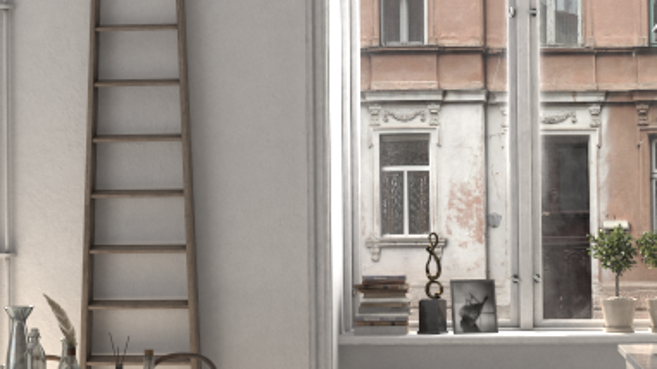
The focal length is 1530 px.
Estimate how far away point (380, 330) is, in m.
7.331
